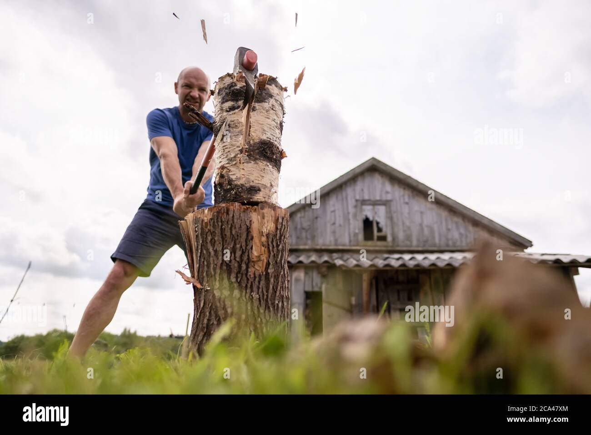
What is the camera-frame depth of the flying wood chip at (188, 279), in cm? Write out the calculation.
Opposite edges: (175, 272), (202, 287)
True size across the line of sight: about 18.8 cm
Size in pixels = sqrt((202 - 175)^2 + (287 - 272)^2) = 31 px
Focal length: about 370 px
Distance from the camera = focal length * true size / size in pixels = 370 * 18.8 / 31 = 224.4 cm
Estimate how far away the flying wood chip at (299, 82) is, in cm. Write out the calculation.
Opposite edges: (304, 67), (294, 94)
True size across the line of sight: about 23.4 cm
Size in pixels = sqrt((304 - 294)^2 + (94 - 67)^2) = 29 px
Distance from the camera = focal length * true size / size in pixels = 370 * 23.4 / 29 = 298.6 cm
